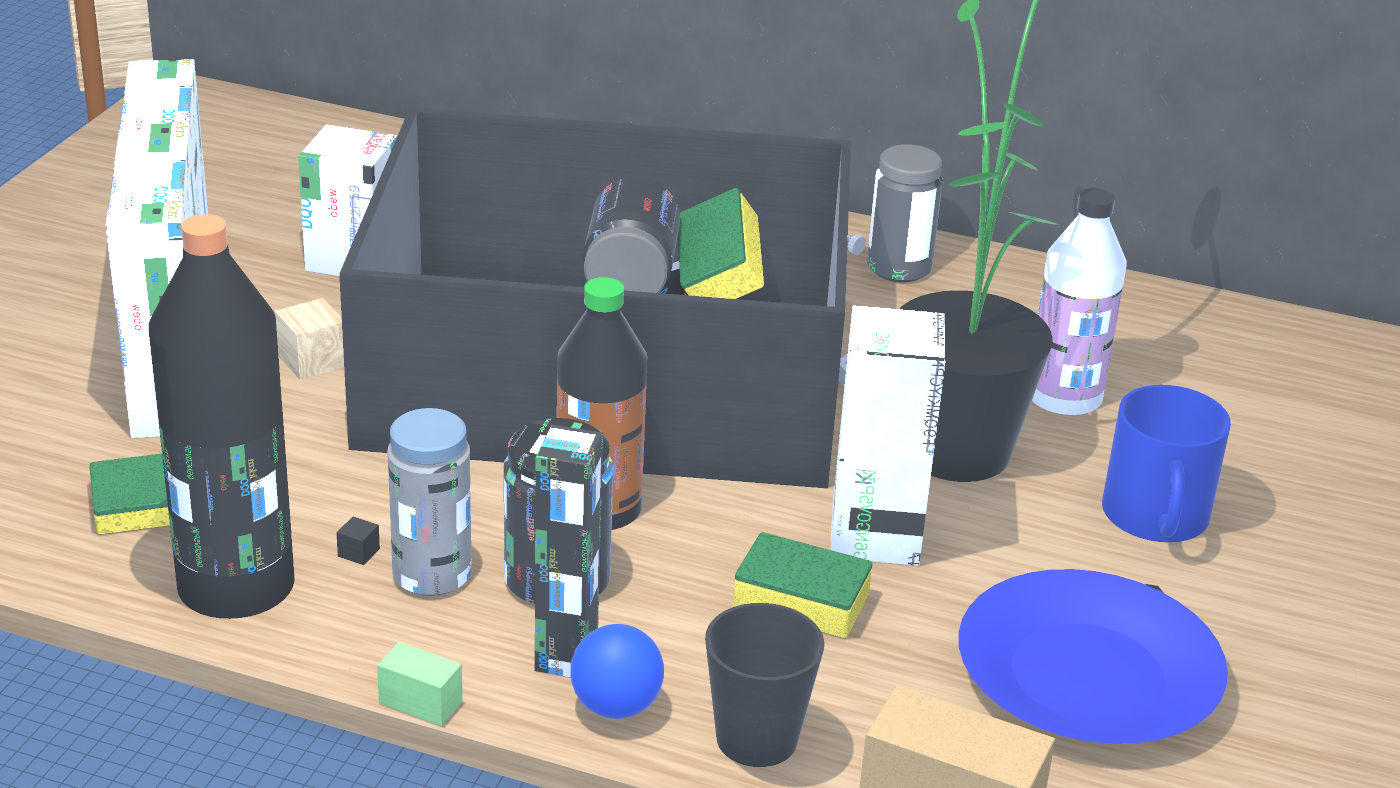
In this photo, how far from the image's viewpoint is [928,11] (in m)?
2.055

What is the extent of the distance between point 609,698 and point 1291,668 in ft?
1.707

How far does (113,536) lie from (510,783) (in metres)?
1.170

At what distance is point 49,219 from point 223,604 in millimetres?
653

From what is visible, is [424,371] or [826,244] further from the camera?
[826,244]

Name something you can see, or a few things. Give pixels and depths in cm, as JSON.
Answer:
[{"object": "box", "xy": [338, 191], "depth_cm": 199.1}]

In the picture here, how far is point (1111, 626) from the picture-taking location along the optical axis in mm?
1653

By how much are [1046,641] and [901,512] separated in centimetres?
14.9

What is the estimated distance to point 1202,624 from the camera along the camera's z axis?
163.2 cm

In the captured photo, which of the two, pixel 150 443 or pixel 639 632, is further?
pixel 150 443

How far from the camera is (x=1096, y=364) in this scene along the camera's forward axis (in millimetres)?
1880

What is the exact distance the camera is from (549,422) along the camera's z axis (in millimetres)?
1632

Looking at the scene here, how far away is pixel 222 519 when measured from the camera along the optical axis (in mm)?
1570

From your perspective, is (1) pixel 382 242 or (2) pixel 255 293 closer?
(2) pixel 255 293

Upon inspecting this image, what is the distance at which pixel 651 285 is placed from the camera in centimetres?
185.3

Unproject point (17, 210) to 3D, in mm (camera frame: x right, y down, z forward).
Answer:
(-666, -179, 2119)

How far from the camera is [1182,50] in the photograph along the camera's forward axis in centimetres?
199.0

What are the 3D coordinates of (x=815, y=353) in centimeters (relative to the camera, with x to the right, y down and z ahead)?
(9.2, -3.2, 172.4)
